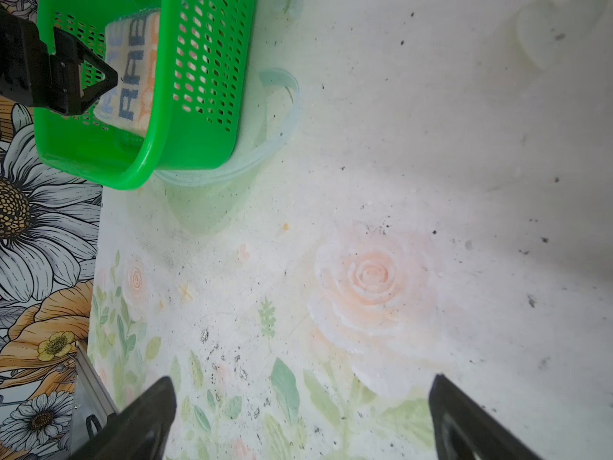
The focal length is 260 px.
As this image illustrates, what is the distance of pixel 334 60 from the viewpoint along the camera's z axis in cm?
21.0

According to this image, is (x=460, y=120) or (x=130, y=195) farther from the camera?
(x=130, y=195)

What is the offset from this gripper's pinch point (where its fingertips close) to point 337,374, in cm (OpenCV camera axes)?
(2.7, 5.2, 10.7)

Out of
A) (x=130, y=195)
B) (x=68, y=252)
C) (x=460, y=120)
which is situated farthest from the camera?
(x=68, y=252)

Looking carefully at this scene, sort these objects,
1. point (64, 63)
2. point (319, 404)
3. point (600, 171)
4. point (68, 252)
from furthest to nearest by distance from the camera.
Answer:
point (68, 252) → point (64, 63) → point (319, 404) → point (600, 171)

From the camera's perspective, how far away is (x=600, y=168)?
0.414ft

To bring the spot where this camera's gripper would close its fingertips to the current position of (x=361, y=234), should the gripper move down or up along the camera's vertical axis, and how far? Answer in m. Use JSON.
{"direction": "up", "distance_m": 0.051}

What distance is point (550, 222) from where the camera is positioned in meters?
0.135

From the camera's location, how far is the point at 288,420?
22.4 centimetres

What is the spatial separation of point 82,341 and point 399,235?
721mm

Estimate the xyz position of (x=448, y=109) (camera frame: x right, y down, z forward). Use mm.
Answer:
(87, -68, 163)

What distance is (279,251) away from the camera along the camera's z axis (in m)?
0.235

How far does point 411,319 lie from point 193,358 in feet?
0.878

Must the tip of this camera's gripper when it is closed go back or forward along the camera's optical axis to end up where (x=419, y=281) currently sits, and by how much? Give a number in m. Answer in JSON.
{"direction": "forward", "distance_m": 0.077}

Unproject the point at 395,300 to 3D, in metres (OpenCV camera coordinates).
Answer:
(0.061, 0.046, 0.176)

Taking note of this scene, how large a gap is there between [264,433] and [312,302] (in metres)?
0.137

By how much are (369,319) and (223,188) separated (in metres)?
0.197

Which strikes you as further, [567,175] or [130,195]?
[130,195]

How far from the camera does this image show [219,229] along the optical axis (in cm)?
28.5

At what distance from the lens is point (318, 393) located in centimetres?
20.7

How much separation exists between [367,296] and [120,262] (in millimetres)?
437

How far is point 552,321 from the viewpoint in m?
0.132

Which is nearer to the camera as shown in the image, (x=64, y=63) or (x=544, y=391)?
(x=544, y=391)

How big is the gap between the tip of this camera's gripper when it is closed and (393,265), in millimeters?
111

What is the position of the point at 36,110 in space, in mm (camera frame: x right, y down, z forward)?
(-388, -160, 373)

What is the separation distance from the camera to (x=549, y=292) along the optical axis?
0.133m

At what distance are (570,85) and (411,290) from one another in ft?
0.416
